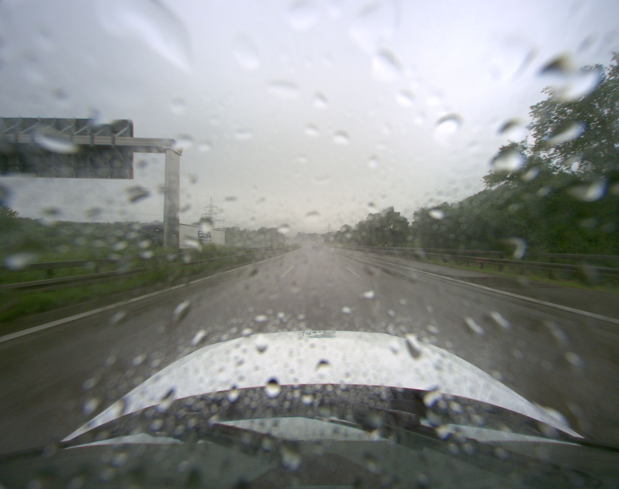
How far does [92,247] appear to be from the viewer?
8832 millimetres

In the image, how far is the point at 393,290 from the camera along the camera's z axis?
7.63 meters

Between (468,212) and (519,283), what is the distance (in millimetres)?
58322

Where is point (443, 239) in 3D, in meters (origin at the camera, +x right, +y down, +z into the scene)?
(32.55, -0.90, 58.17)

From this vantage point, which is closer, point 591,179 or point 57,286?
point 57,286

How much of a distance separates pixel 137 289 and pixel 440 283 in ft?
36.9

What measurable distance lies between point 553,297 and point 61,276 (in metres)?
13.6

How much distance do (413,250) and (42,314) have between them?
1000 inches

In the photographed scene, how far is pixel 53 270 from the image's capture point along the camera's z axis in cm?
632

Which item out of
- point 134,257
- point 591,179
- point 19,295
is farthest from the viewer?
point 591,179

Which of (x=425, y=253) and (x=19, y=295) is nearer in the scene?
(x=19, y=295)

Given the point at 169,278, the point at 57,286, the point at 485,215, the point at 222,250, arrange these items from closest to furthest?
1. the point at 57,286
2. the point at 169,278
3. the point at 222,250
4. the point at 485,215

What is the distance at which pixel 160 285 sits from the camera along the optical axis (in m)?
9.43

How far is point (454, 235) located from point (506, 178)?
4257cm

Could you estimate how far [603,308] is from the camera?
549cm

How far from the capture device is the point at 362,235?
62662 millimetres

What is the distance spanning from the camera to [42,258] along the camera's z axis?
266 inches

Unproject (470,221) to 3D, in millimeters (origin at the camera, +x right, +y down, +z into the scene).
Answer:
(39936, -5517, 59020)

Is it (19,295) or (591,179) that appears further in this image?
(591,179)

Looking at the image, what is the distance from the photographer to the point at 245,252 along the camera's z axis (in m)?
24.0

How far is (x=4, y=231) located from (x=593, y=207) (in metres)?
73.8

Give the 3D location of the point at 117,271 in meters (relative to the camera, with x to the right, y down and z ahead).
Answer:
(-6.62, 0.94, 7.81)

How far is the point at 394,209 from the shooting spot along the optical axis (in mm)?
53364
